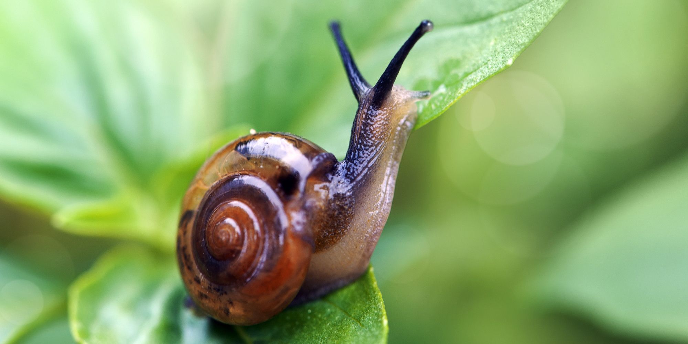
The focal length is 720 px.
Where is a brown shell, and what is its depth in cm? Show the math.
Pixel: (248, 226)
Edges: (222, 321), (276, 134)
Size in the image = sqrt((276 - 222)^2 + (321 - 134)^2) = 195 px
Real size ≈ 1.5 cm
Distance from the camera = focal length * real size / size in the image = 720 * 1.5 / 195 = 5.5 cm
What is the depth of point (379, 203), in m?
0.058
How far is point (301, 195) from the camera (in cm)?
5.5
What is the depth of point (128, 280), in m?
0.063
